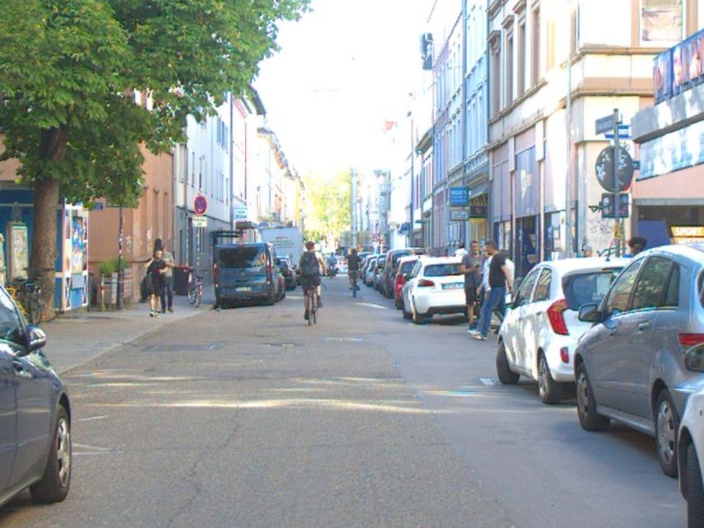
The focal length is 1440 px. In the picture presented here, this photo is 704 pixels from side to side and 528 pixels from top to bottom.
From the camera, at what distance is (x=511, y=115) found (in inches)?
1798

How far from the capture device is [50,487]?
29.3 ft

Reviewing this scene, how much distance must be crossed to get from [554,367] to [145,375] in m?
6.00

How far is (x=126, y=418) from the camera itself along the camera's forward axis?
13820mm

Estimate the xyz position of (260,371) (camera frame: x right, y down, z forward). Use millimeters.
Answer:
(-1201, 1349, 18942)

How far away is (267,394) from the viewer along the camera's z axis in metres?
15.9

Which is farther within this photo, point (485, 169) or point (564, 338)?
point (485, 169)

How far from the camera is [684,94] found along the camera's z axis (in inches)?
674

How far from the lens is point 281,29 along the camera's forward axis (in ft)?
98.2

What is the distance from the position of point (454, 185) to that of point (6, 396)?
60.8 meters

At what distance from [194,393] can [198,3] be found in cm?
1288

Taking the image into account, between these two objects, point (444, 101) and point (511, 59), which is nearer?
point (511, 59)

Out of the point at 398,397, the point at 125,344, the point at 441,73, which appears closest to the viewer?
the point at 398,397

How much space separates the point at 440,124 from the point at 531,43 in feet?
118

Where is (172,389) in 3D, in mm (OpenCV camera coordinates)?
(-2076, 1392, 16690)

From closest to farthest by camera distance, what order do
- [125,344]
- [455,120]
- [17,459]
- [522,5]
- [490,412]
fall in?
1. [17,459]
2. [490,412]
3. [125,344]
4. [522,5]
5. [455,120]

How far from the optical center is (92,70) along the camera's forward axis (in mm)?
27635

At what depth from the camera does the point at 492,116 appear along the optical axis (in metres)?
50.5

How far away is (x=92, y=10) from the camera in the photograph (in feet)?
83.8

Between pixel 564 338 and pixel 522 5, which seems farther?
pixel 522 5

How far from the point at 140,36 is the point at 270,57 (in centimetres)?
495

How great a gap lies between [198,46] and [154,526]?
19.8 meters

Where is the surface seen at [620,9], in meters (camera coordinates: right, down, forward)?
(6.09, -5.53, 32.53)
